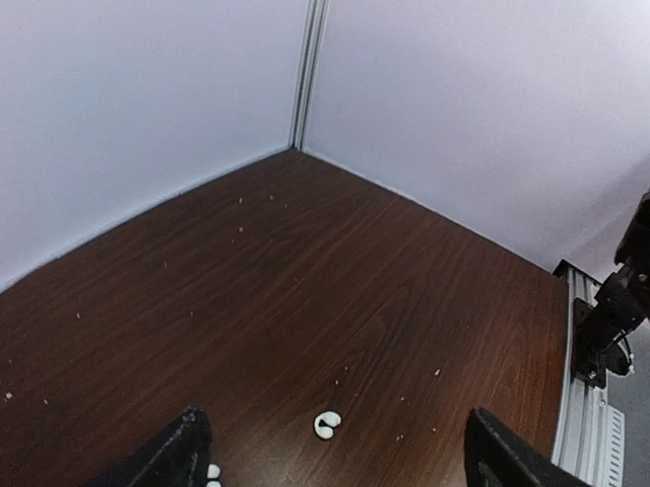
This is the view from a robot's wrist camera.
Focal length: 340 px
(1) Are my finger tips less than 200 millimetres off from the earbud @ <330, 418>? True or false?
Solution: false
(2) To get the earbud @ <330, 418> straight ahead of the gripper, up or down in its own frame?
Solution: down
